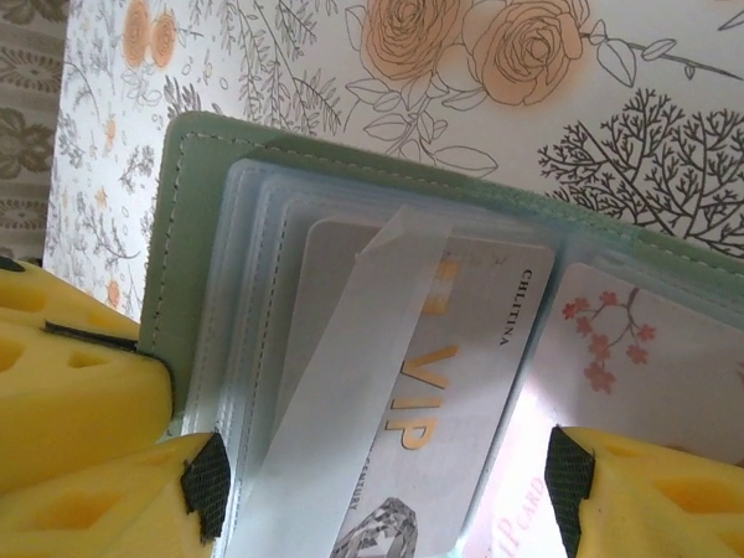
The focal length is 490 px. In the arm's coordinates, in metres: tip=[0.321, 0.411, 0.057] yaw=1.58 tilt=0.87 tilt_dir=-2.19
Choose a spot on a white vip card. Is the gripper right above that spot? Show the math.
White vip card: pixel (438, 471)
Going straight down, the gripper lands at: (464, 422)
Error right in the picture ≈ -0.007 m
Error up in the picture ≈ -0.013 m
Picture right, in the arm's axes = (cos(yaw), sin(yaw)) = (cos(1.58), sin(1.58)) = (-0.009, 1.000)
Picture up, in the arm's axes = (-sin(yaw), cos(yaw)) = (-1.000, -0.009)
Move = error right × picture right + error up × picture up = -0.007 × (-0.009, 1.000) + (-0.013) × (-1.000, -0.009) = (0.013, -0.007) m
Goal = tip + move = (0.321, 0.411) + (0.013, -0.007) = (0.334, 0.404) m
Distance to move = √(0.013² + (-0.007)²) = 0.015 m
Lined up (within 0.02 m)? 0.015 < 0.02, so yes
